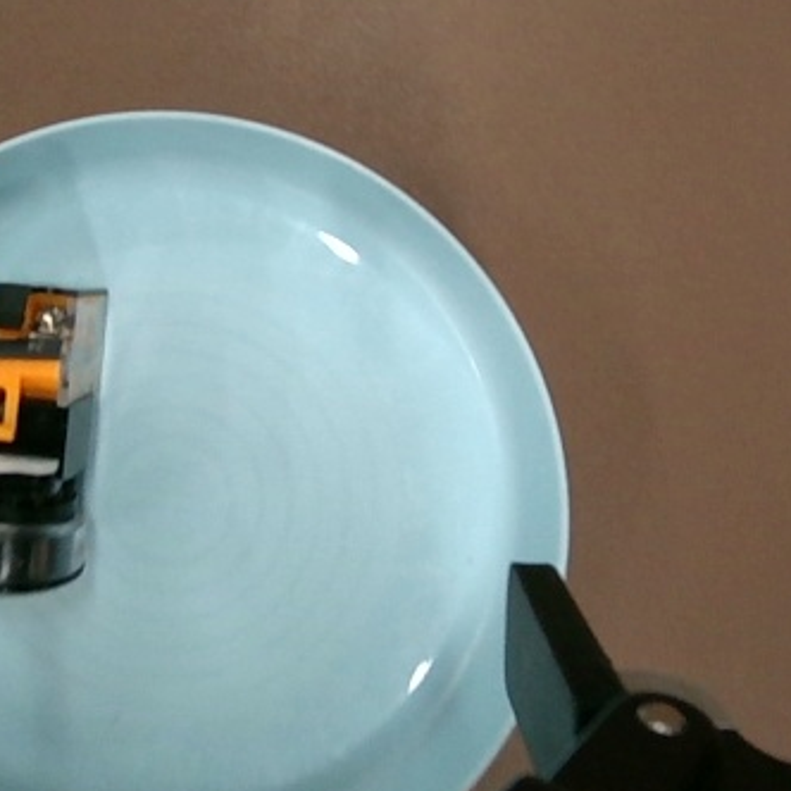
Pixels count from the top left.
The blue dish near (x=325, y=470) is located 6.4 cm from the end effector's fingertips.
